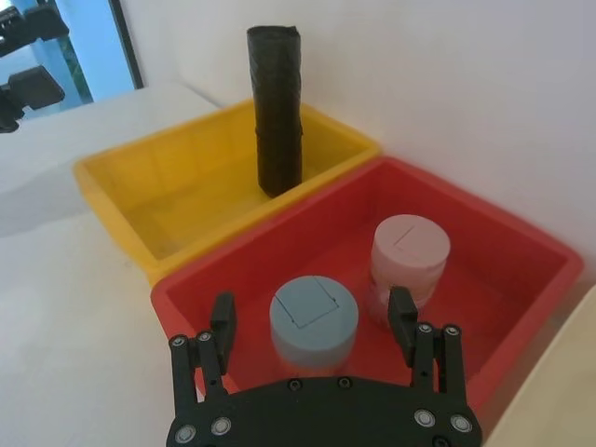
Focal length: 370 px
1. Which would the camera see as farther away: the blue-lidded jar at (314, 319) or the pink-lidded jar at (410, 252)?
the pink-lidded jar
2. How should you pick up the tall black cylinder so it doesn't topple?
Grip its sides, then lift straight up
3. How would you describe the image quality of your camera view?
Slightly soft and hazy
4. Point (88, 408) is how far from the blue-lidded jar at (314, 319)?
18 centimeters
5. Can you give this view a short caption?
Gripper over colourful bins on a white surface
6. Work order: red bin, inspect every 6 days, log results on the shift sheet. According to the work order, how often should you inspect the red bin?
The red bin should be inspected every 6 days.
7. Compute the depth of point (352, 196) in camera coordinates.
32 centimeters
